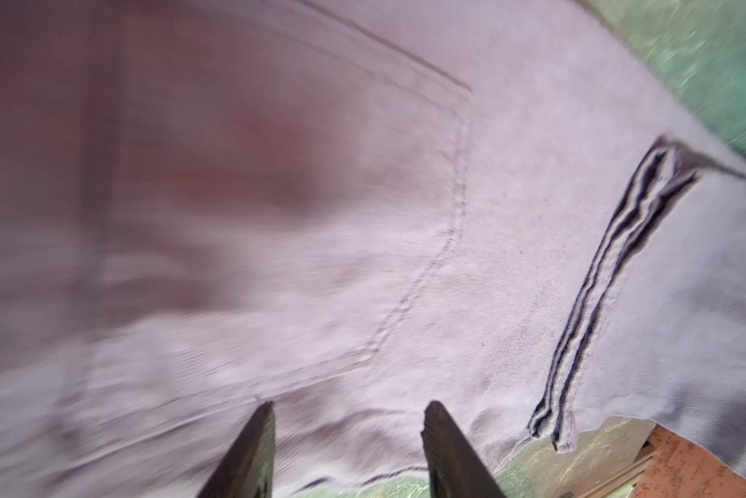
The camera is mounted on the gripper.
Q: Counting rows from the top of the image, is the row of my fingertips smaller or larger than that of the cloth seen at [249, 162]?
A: The row number is larger for the fingertips.
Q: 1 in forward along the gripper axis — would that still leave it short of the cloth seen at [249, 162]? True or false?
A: True
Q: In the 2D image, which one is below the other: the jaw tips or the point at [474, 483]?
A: The point at [474, 483] appears below the jaw tips in the 2D image.
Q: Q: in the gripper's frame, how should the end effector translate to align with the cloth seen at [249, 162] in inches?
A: The planar move that aligns the end effector with the cloth seen at [249, 162] is 1.3 in left and 2.1 in up.
